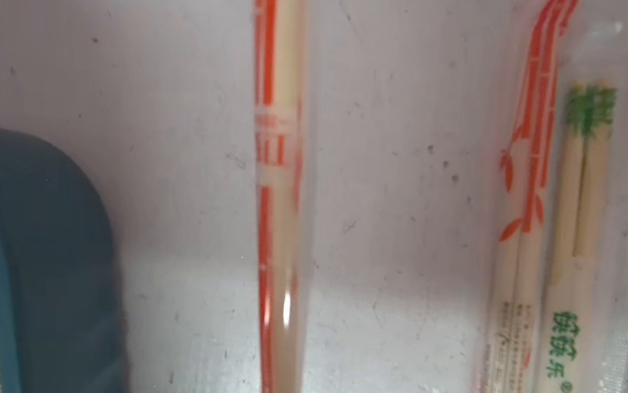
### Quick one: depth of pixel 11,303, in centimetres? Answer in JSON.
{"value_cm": 9.9}

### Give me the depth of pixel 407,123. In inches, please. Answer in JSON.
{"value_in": 5.7}

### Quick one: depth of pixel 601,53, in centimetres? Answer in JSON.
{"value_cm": 13.7}

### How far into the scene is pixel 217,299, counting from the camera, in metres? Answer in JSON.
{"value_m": 0.155}

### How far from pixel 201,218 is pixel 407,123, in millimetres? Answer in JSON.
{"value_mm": 74}

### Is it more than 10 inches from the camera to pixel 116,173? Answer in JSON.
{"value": false}

